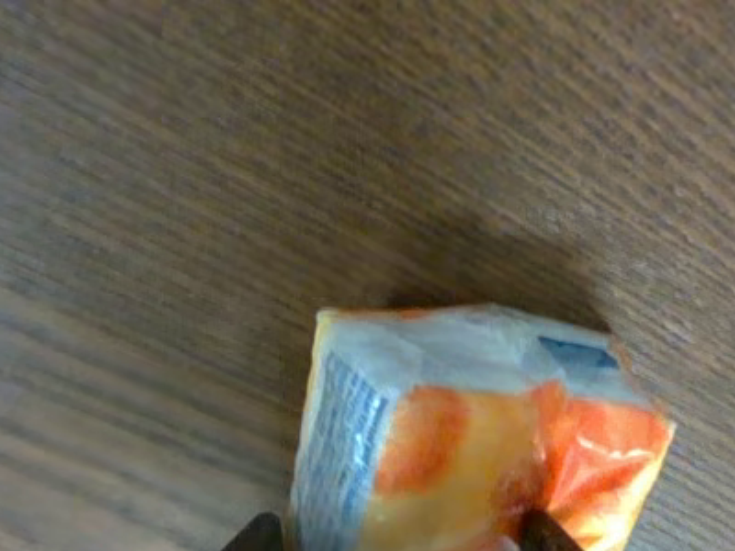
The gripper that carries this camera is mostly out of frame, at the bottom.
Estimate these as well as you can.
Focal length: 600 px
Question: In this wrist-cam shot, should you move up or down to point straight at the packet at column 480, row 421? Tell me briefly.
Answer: Up, in the image.

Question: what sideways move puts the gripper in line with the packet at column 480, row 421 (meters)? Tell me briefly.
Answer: Estimate: 0.011 meters to the right.

